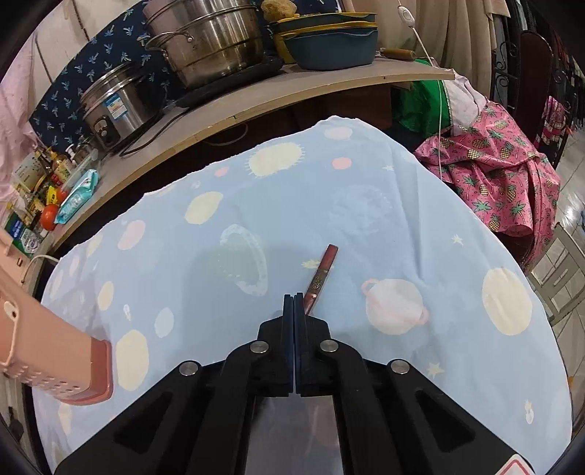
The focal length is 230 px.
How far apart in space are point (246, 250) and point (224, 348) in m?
0.074

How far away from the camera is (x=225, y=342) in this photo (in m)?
0.131

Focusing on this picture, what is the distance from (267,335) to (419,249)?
112 mm

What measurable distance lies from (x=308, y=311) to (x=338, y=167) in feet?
0.463

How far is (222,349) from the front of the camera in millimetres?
128

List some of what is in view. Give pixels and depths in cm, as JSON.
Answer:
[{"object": "table", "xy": [292, 205], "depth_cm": 18.8}, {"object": "chopstick", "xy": [321, 274], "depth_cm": 14.2}]

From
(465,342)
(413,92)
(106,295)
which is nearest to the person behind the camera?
(465,342)

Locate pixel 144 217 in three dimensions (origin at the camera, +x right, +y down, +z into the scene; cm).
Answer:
(-19.1, -3.6, 24.2)

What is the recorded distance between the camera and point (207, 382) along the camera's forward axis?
0.210 feet

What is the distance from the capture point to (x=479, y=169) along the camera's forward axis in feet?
1.425

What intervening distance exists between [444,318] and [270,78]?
578mm

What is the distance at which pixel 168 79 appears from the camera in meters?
0.618

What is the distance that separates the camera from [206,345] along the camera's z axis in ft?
0.430

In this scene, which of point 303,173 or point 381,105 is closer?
point 303,173

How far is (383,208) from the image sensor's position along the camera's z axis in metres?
0.164

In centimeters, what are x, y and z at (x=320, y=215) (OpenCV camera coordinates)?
(2.0, -2.3, 17.4)

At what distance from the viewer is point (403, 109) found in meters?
0.500
